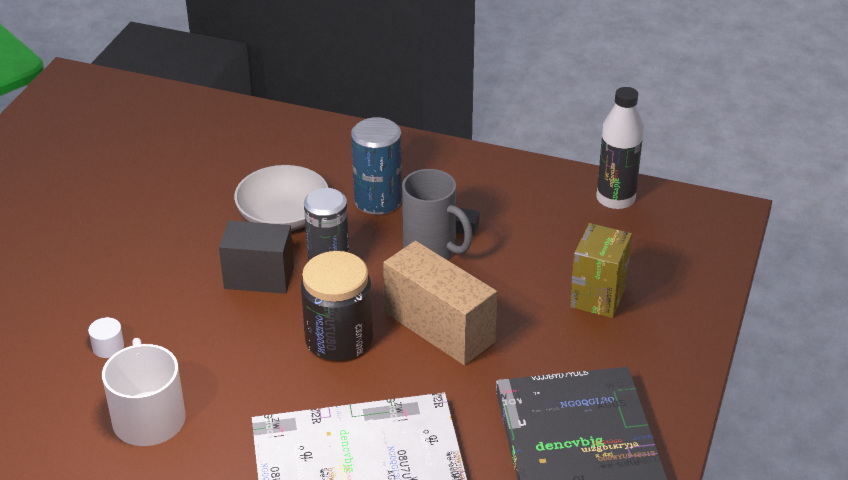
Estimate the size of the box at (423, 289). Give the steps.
Real size ≈ 16.4 cm
Edges: (383, 263), (494, 337)
Apparent size = sqrt((494 - 383)^2 + (337 - 263)^2) = 133 px
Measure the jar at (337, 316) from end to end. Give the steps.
Real size ≈ 13.1 cm
Edges: (334, 251), (339, 359)
Apparent size = sqrt((339 - 334)^2 + (359 - 251)^2) = 108 px
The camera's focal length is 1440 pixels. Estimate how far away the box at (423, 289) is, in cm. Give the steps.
Depth = focal length * real size / apparent size = 1440 * 16.4 / 133 = 177.6 cm
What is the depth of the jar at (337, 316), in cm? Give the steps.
Depth = focal length * real size / apparent size = 1440 * 13.1 / 108 = 174.7 cm
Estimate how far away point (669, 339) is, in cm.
178.0
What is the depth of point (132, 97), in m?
2.18
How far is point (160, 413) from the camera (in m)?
1.62
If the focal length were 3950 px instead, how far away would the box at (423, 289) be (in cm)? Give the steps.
Depth = focal length * real size / apparent size = 3950 * 16.4 / 133 = 487.1 cm
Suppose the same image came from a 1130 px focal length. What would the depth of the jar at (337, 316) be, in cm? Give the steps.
Depth = focal length * real size / apparent size = 1130 * 13.1 / 108 = 137.1 cm
